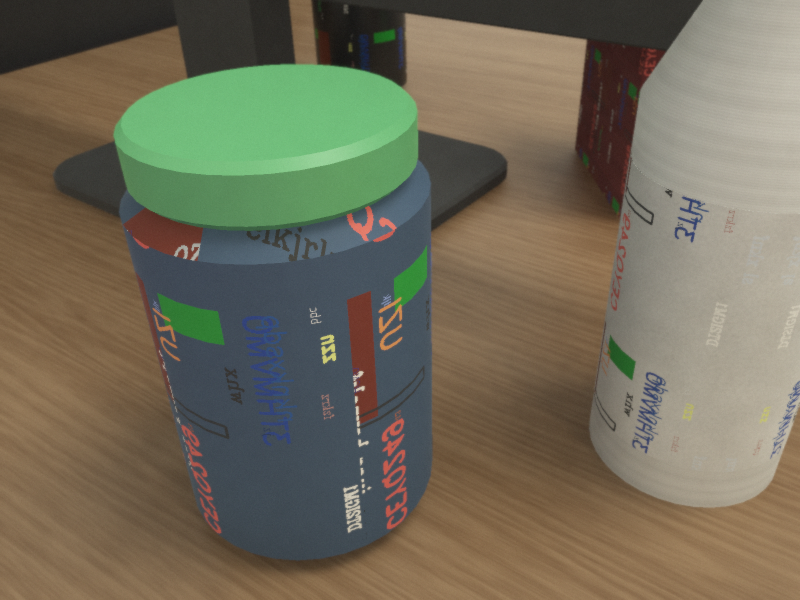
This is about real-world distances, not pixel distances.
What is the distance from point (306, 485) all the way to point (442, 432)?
0.07 metres

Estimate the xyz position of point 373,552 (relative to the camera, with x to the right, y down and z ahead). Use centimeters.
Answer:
(-0.7, 7.1, 20.9)

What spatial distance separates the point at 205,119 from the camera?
6.35 inches

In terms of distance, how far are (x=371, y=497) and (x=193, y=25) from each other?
26.7 cm

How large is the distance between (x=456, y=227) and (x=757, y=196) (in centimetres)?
21.0

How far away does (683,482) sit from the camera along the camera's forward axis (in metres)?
0.21

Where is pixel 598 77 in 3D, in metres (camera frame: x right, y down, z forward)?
(0.105, -0.117, 0.390)

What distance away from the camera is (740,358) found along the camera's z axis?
0.615ft

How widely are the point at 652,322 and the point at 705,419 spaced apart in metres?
0.03

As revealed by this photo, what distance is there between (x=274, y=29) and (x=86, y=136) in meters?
0.20

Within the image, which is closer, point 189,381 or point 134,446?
point 189,381

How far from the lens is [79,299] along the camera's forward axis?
1.058 ft

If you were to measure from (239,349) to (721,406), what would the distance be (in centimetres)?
12.7

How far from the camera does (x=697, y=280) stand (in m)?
0.18

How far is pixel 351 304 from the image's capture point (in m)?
0.16

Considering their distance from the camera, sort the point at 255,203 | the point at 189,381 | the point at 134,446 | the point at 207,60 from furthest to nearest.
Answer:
1. the point at 207,60
2. the point at 134,446
3. the point at 189,381
4. the point at 255,203

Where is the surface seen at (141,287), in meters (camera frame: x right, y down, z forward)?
(-0.060, -0.003, 0.171)

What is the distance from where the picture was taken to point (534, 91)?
1.763ft

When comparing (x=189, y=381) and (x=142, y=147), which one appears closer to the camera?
(x=142, y=147)

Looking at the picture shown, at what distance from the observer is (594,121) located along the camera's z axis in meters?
0.40

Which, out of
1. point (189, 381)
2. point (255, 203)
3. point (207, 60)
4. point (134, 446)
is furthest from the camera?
point (207, 60)

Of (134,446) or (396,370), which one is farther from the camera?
(134,446)

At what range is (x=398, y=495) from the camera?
0.665ft
